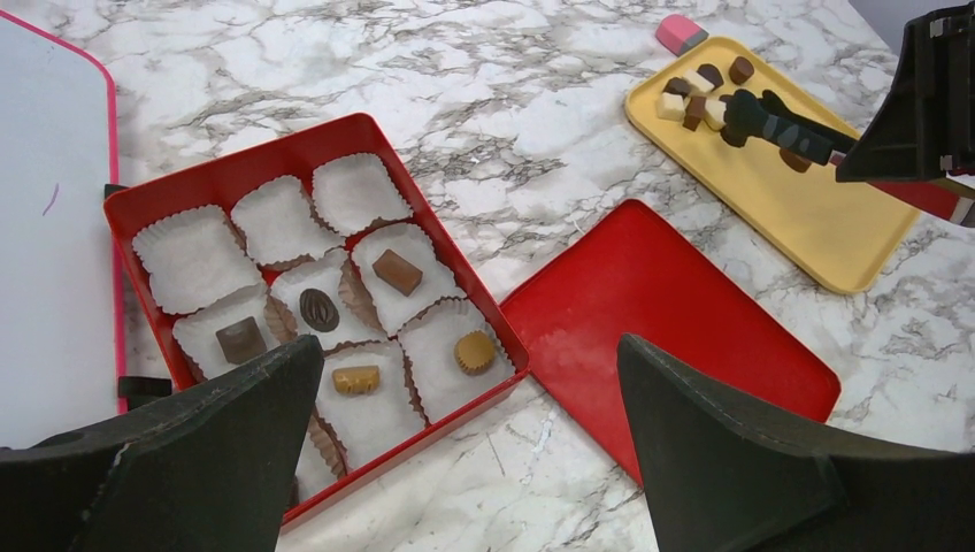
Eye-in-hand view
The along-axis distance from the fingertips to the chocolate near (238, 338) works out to 4.4 in.
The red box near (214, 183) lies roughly 12.4 in from the fingertips.
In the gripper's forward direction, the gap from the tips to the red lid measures 7.9 in.
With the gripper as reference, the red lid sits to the right.
